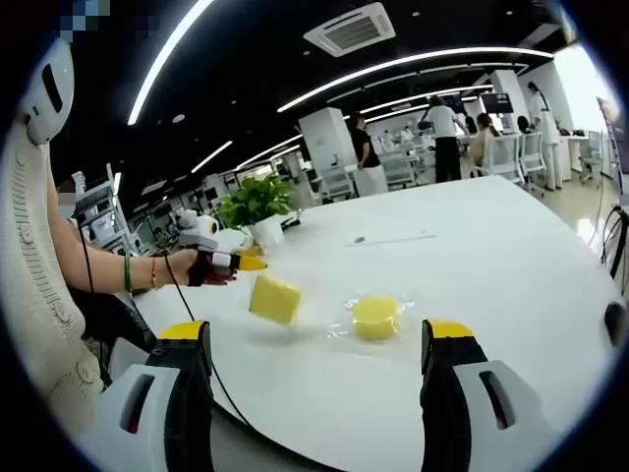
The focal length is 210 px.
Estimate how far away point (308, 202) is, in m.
5.187
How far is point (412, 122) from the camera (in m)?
5.147
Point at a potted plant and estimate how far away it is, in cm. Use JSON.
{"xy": [252, 206], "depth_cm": 79.5}
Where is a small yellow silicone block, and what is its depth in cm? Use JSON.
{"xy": [273, 299], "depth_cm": 35.3}
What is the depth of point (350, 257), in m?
0.593
